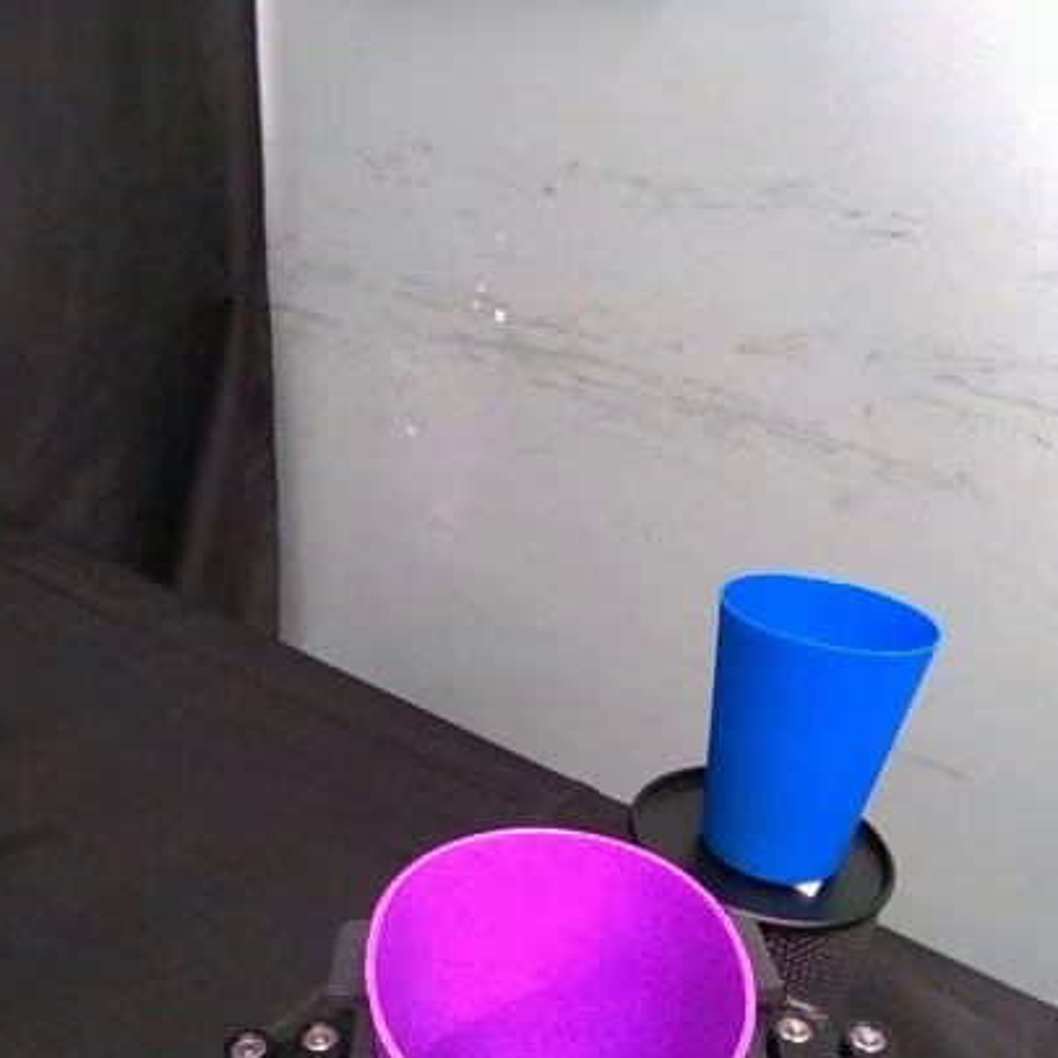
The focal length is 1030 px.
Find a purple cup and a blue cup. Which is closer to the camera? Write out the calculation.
Purple cup: pixel (558, 978), depth ~ 16.5 cm
Blue cup: pixel (824, 663), depth ~ 27.3 cm
Depths: 16.5 < 27.3
Answer: purple cup
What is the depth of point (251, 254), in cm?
93.2
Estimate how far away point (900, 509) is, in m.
0.656
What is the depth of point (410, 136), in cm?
83.0
